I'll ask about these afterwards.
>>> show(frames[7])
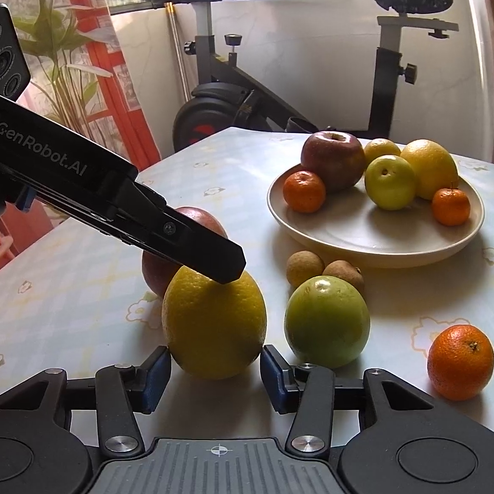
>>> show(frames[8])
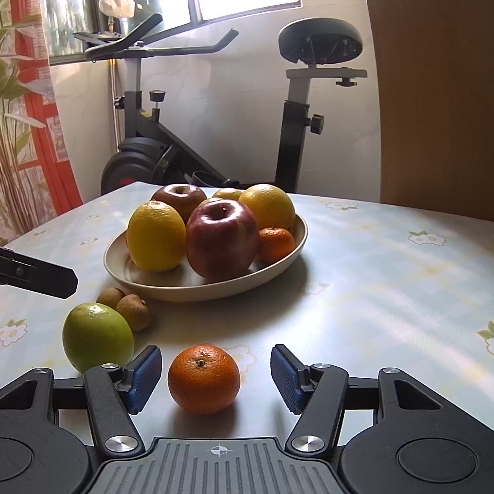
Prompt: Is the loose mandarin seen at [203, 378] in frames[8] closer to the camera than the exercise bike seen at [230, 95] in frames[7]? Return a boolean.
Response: True

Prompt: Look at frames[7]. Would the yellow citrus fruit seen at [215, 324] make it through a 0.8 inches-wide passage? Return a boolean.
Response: False

